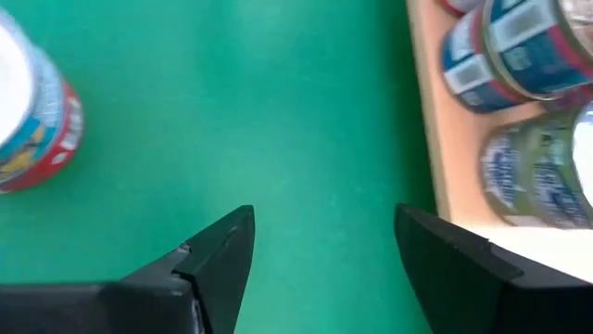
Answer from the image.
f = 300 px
Operator: Is the gap between the camera and point (253,183) smaller than 4 inches? Answer yes or no.
Robot: No.
Operator: Give me the range from the camera to point (199,29). Answer in a sentence.
Robot: The depth is 8.7 inches.
Operator: distance point (229,174) and point (305,74)
Tell me briefly.
Robot: Roughly 4.0 inches.
Operator: So how far away from us is point (564,164) in this picture? Tell me briefly.
Robot: Roughly 7.0 inches.
Operator: Depth-wise, point (383,186) or point (229,174): which comes first? Answer in a sentence.
Robot: It's point (229,174).
Operator: Measured from the camera, is point (305,74) farther than point (115,111)? Answer yes or no.
Robot: Yes.
Operator: Next, the distance between point (383,186) and point (115,111). Tell me briefly.
Robot: About 8.1 inches.
Operator: Calculate the distance from point (253,183) to point (199,29). Tell me briefly.
Robot: About 4.7 inches, straight-line.
